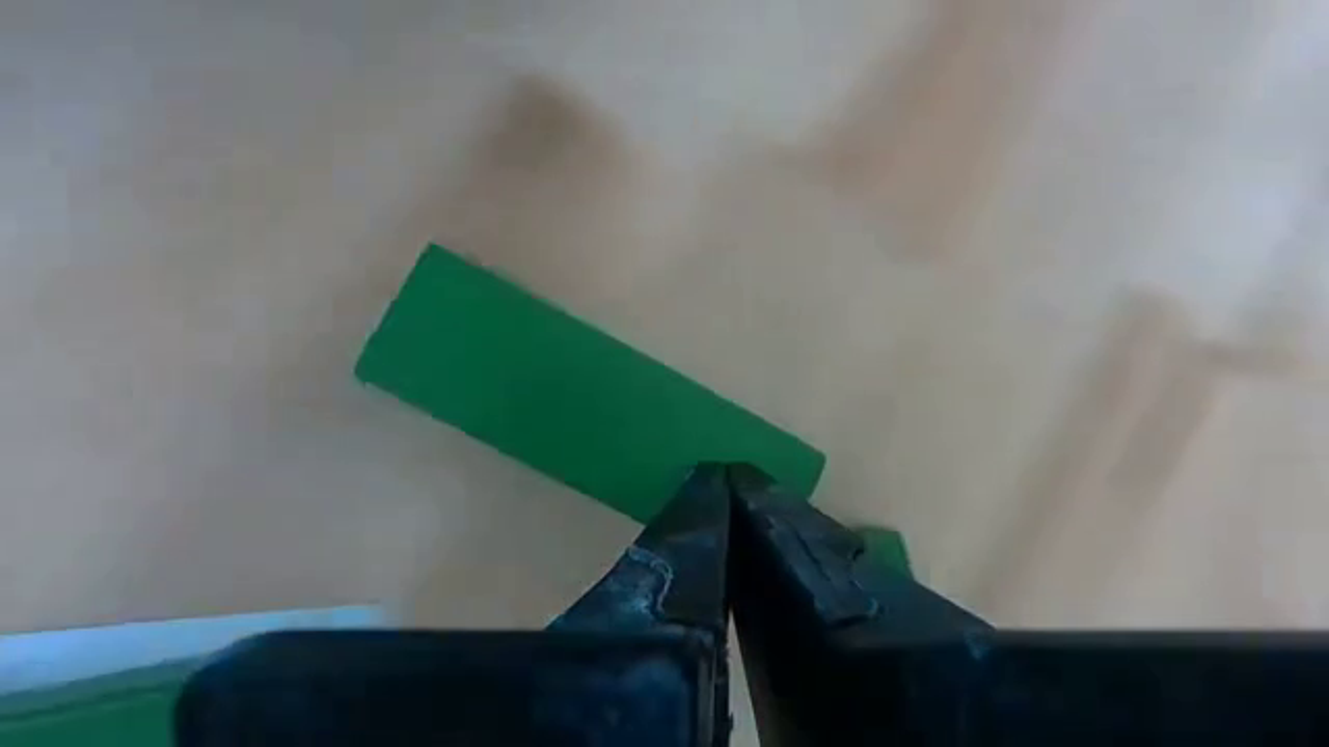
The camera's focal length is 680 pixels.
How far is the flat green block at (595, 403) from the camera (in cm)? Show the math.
Physical size ≈ 2.7 cm
Edges: (557, 479), (626, 344)
Size in the image = √((626 − 557)² + (479 − 344)²) = 152 px
Depth = focal length × physical size / size in the image = 680 × 2.7 / 152 = 12.1 cm
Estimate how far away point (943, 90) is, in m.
0.141
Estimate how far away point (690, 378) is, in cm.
12.4
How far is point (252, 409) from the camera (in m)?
0.107
